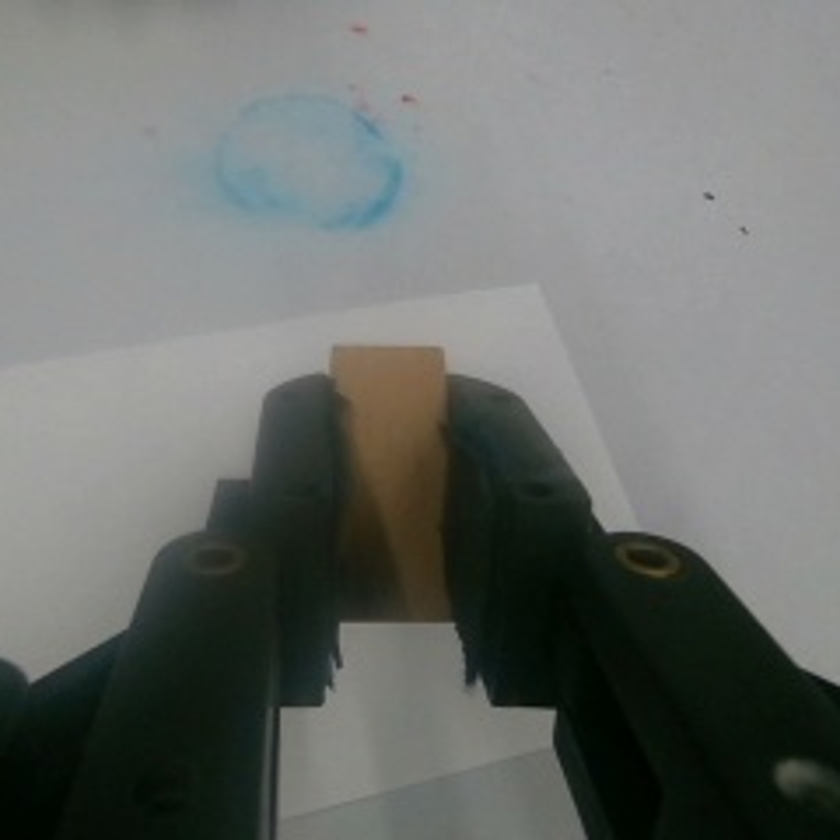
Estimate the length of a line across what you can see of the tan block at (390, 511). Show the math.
Physical span ≈ 3.7 cm
Opposite edges: (388, 347), (392, 620)
Apparent span = √((392 − 388)² + (620 − 347)²) = 273 px
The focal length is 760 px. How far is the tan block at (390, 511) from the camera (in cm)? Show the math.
Distance from the camera = focal length × physical span / apparent span = 760 × 3.7 / 273 = 10.3 cm
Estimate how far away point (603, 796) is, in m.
0.066
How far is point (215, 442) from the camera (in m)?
0.163
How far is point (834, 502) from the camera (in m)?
0.168
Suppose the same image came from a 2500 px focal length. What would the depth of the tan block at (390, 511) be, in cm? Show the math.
Distance from the camera = focal length × physical span / apparent span = 2500 × 3.7 / 273 = 33.9 cm
